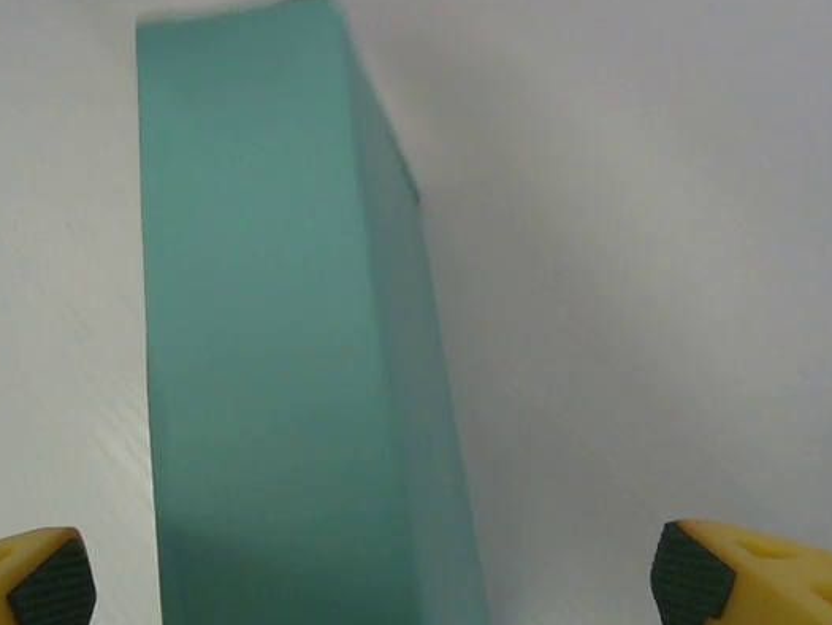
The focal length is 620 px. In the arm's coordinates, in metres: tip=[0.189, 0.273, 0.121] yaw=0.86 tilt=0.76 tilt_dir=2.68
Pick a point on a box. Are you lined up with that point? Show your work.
Box: at (286, 384)
Spot straight below the gripper: (376, 555)
Offset right in the picture ≈ -0.011 m
Offset up in the picture ≈ 0.025 m
Picture right, in the arm's axes = (cos(yaw), sin(yaw)) = (cos(0.86), sin(0.86)) = (0.652, 0.758)
Picture up, in the arm's axes = (-sin(yaw), cos(yaw)) = (-0.758, 0.652)
Move = offset right × picture right + offset up × picture up = -0.011 × (0.652, 0.758) + 0.025 × (-0.758, 0.652) = (-0.026, 0.008) m
Target = tip + move = (0.189, 0.273) + (-0.026, 0.008) = (0.163, 0.281) m
Distance to move = √((-0.026)² + 0.008²) = 0.027 m
Lined up (within 0.02 m)? 0.027 ≥ 0.02, so no
